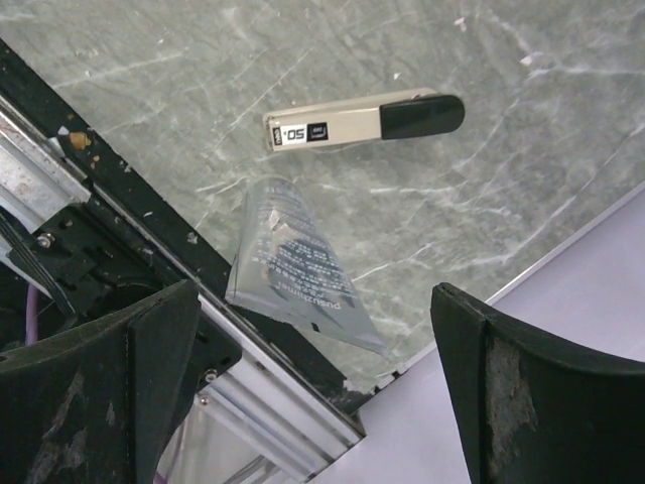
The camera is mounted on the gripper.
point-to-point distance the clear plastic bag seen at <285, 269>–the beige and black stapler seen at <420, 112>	6.5 in
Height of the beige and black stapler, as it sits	2.3 in
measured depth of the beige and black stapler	11.2 in
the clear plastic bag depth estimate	7.6 in
